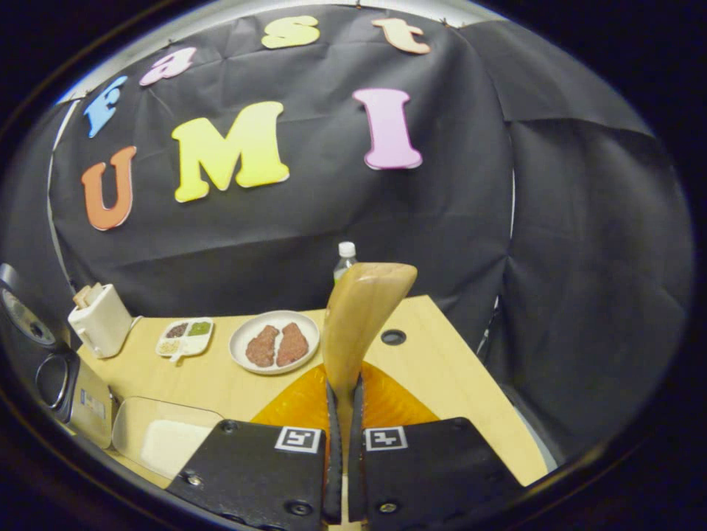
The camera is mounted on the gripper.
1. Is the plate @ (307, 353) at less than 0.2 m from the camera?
Nope
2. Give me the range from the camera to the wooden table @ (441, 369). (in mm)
361
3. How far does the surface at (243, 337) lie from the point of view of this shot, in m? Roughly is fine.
0.46
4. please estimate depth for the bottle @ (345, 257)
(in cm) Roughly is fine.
45
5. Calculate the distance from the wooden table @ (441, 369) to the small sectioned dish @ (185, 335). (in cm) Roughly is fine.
59
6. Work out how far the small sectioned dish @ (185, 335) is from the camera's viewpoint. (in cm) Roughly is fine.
46
